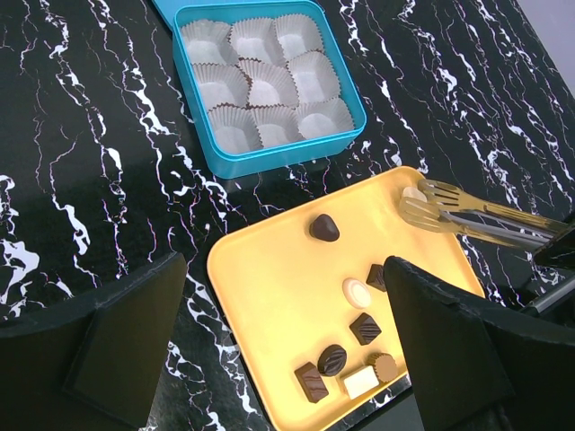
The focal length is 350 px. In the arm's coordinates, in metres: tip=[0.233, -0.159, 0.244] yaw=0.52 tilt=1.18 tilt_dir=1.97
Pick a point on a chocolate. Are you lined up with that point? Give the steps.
Chocolate: at (332, 361)
Going straight down, the gripper lands at: (222, 298)
Gap right in the picture ~ 0.118 m
Gap up in the picture ~ -0.060 m
Picture right, in the arm's axes = (cos(yaw), sin(yaw)) = (cos(0.52), sin(0.52)) = (0.868, 0.497)
Picture up, in the arm's axes = (-sin(yaw), cos(yaw)) = (-0.497, 0.868)
Move = gap right * picture right + gap up * picture up = 0.118 * (0.868, 0.497) + (-0.060) * (-0.497, 0.868) = (0.132, 0.007) m
Goal = tip + move = (0.233, -0.159) + (0.132, 0.007) = (0.365, -0.152) m
Distance to move = sqrt(0.132**2 + 0.007**2) = 0.132 m
Lined up (within 0.02 m)? 0.132 >= 0.02, so no
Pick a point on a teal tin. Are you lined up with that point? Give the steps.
Teal tin: at (326, 144)
Going straight down, the gripper lands at: (222, 298)
Gap right in the picture ~ 0.102 m
Gap up in the picture ~ 0.173 m
Picture right, in the arm's axes = (cos(yaw), sin(yaw)) = (cos(0.52), sin(0.52)) = (0.868, 0.497)
Picture up, in the arm's axes = (-sin(yaw), cos(yaw)) = (-0.497, 0.868)
Move = gap right * picture right + gap up * picture up = 0.102 * (0.868, 0.497) + 0.173 * (-0.497, 0.868) = (0.003, 0.201) m
Goal = tip + move = (0.233, -0.159) + (0.003, 0.201) = (0.236, 0.042) m
Distance to move = sqrt(0.003**2 + 0.201**2) = 0.201 m
Lined up (within 0.02 m)? 0.201 >= 0.02, so no
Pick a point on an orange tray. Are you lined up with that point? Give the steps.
Orange tray: at (276, 277)
Going straight down, the gripper lands at: (222, 298)
Gap right in the picture ~ 0.057 m
Gap up in the picture ~ 0.025 m
Picture right, in the arm's axes = (cos(yaw), sin(yaw)) = (cos(0.52), sin(0.52)) = (0.868, 0.497)
Picture up, in the arm's axes = (-sin(yaw), cos(yaw)) = (-0.497, 0.868)
Move = gap right * picture right + gap up * picture up = 0.057 * (0.868, 0.497) + 0.025 * (-0.497, 0.868) = (0.037, 0.050) m
Goal = tip + move = (0.233, -0.159) + (0.037, 0.050) = (0.270, -0.109) m
Distance to move = sqrt(0.037**2 + 0.050**2) = 0.062 m
Lined up (within 0.02 m)? 0.062 >= 0.02, so no
